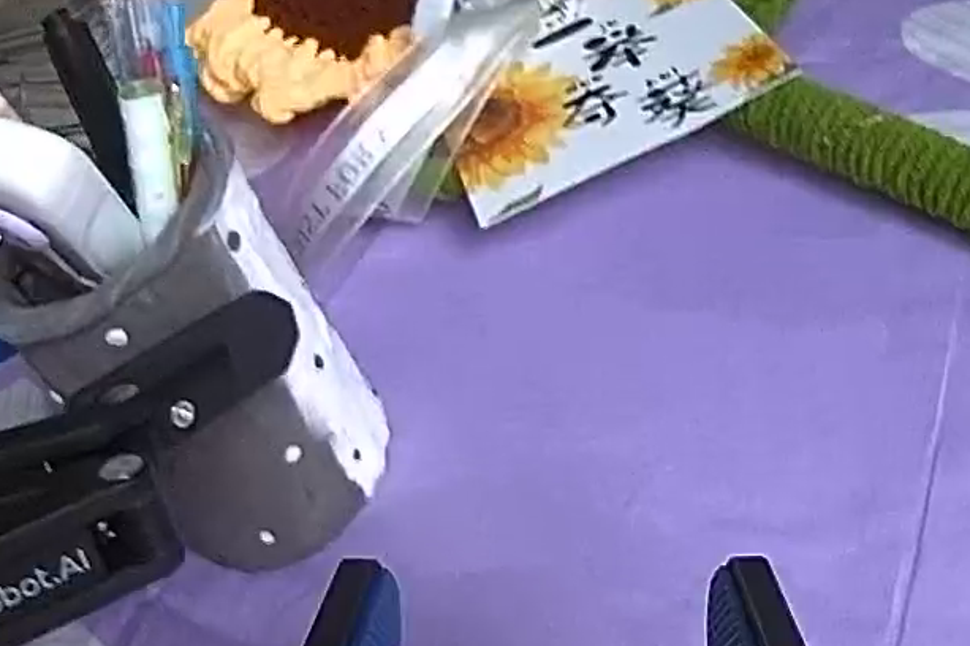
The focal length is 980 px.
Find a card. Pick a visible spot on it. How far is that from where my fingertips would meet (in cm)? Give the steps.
Where the fingertips would meet: at (565, 600), depth ≈ 12.9 cm
Card: at (630, 65), depth ≈ 31.3 cm
Forward = object depth − fingertip depth = 31.3 − 12.9 = 18.4 cm
Right of the fingertips ≈ 2.3 cm
Down from the fingertips ≈ -12.4 cm
Total distance = √(forward² + right² + down²) = √(18.4² + 2.3² + (-12.4)²) = 22.3 cm
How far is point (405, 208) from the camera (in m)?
0.323
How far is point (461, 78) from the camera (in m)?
0.304
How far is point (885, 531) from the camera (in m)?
0.206
